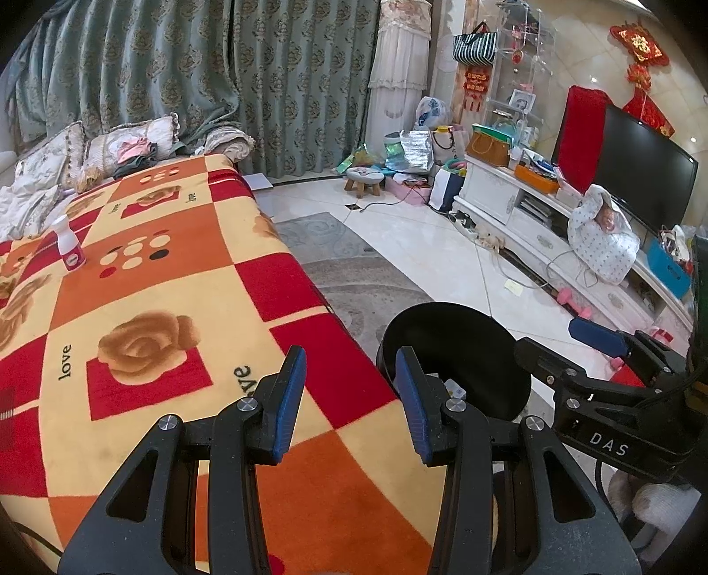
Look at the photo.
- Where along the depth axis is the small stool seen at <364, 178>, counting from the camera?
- 1.8 meters
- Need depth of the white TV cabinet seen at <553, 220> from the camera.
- 1.2 meters
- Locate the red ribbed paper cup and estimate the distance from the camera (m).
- I can't find the red ribbed paper cup in this picture.
